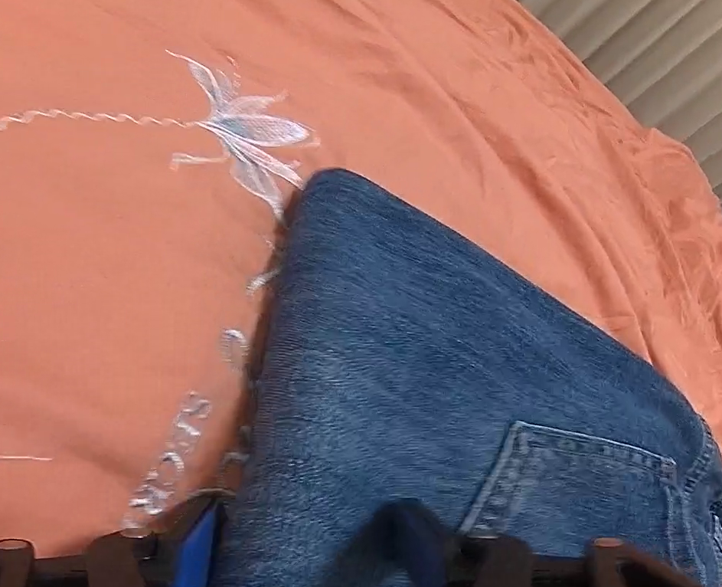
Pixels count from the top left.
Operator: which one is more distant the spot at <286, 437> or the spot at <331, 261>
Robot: The spot at <331, 261>
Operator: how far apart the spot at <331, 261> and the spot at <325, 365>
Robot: 3.5 centimeters
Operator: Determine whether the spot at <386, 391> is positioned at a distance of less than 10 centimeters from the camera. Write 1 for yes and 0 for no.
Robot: 0
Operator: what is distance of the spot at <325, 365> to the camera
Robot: 14.0 centimeters
